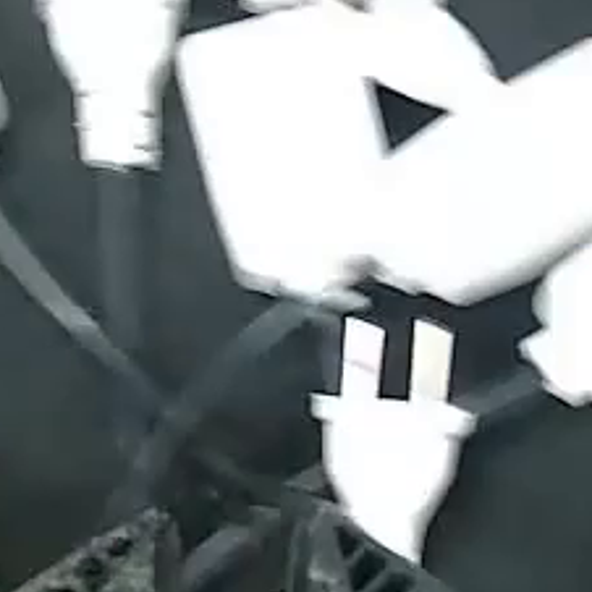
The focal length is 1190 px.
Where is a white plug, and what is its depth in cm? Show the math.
Location: (388, 449)
Opposite edges: (315, 397), (457, 456)
Apparent size = sqrt((457 - 315)^2 + (456 - 397)^2) = 154 px
Real size: about 2.9 cm
Distance = focal length * real size / apparent size = 1190 * 2.9 / 154 = 22.4 cm
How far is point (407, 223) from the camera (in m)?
0.216
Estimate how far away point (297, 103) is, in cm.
22.7
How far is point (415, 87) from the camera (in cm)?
23.7
